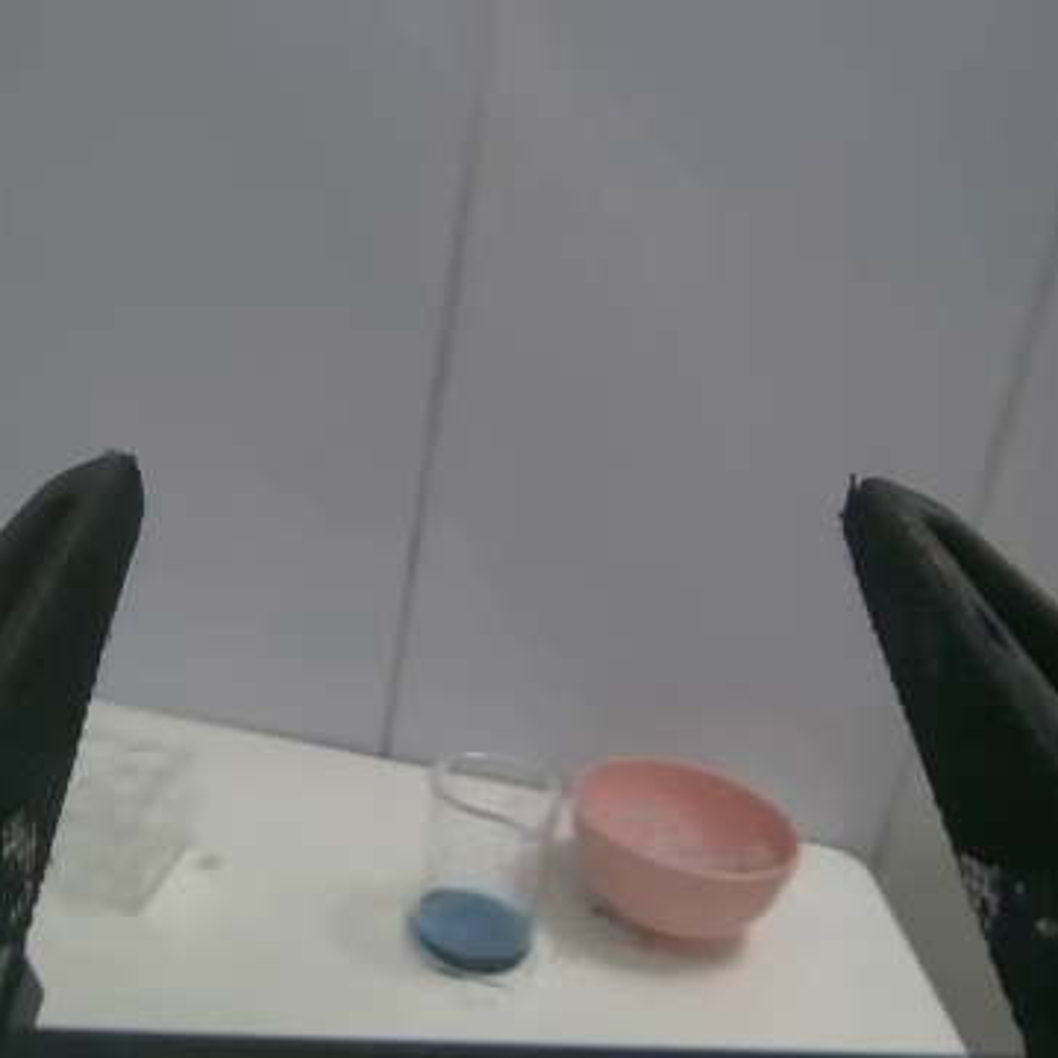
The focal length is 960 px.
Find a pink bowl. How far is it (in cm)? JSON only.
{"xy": [686, 839], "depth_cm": 67.5}
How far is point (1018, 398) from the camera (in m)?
0.667
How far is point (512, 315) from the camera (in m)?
0.706
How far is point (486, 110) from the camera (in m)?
0.674
